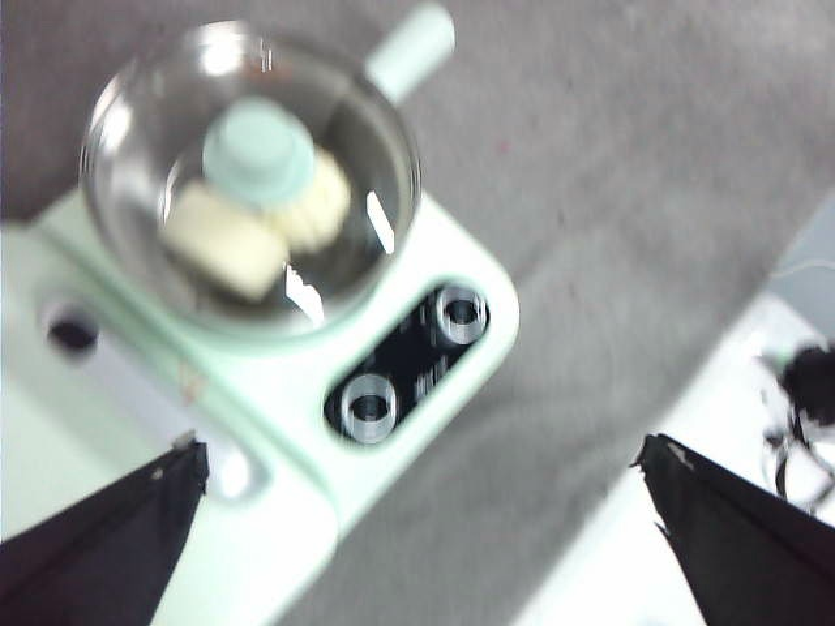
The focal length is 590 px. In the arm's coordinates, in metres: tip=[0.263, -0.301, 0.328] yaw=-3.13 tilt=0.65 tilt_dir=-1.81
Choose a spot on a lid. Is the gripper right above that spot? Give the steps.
Lid: at (251, 176)
Where the gripper would land: (354, 468)
Error right in the picture ≈ -0.056 m
Error up in the picture ≈ 0.121 m
Picture right, in the arm's axes = (cos(yaw), sin(yaw)) = (cos(-3.13), sin(-3.13)) = (-1.000, -0.012)
Picture up, in the arm's axes = (-sin(yaw), cos(yaw)) = (0.012, -1.000)
Move = error right × picture right + error up × picture up = -0.056 × (-1.000, -0.012) + 0.121 × (0.012, -1.000) = (0.057, -0.120) m
Target = tip + move = (0.263, -0.301) + (0.057, -0.120) = (0.320, -0.421) m
Length of the move = √(0.057² + (-0.120)²) = 0.133 m
Lined up (within 0.02 m)? 0.133 ≥ 0.02, so no
